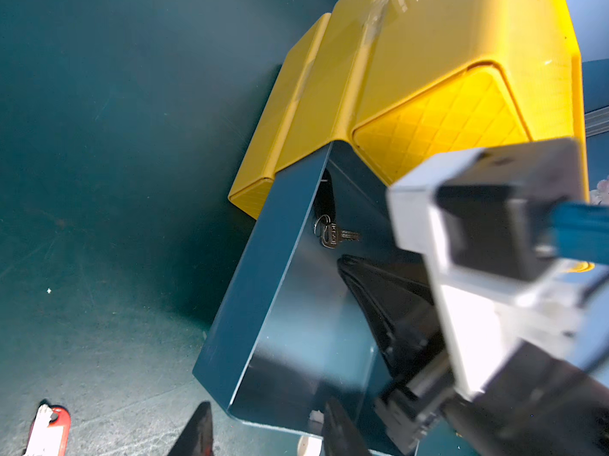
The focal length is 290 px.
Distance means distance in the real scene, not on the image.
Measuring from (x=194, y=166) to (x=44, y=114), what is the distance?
112 millimetres

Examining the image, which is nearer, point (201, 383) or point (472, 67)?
point (472, 67)

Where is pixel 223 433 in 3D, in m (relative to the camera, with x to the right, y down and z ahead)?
(-0.073, 0.173, 0.248)

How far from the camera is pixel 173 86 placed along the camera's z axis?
25.4 cm

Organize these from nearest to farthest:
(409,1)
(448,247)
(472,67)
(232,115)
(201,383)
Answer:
(448,247) < (472,67) < (201,383) < (409,1) < (232,115)

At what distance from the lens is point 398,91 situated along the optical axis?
0.154 metres

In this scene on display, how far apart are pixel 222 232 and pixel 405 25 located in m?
0.201

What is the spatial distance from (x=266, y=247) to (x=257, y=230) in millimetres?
20

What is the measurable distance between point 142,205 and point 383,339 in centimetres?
20.2

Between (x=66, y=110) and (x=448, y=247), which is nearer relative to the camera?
(x=448, y=247)

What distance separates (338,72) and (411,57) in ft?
0.198

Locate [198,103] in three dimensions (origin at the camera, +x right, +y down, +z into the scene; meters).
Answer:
(-0.103, -0.112, 0.269)

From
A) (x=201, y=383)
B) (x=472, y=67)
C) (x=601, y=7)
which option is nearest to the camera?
(x=472, y=67)

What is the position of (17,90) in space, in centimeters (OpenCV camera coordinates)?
(-19.8, -8.9, 17.8)

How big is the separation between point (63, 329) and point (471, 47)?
0.277 m

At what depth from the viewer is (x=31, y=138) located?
0.180 meters

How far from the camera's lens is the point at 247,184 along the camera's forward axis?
238mm

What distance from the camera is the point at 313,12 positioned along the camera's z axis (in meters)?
0.400

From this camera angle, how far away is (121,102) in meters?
0.222

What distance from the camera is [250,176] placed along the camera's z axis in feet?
0.788

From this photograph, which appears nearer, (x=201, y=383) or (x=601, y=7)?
(x=201, y=383)

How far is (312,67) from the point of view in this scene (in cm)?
25.5

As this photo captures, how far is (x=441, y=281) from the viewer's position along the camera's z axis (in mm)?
111
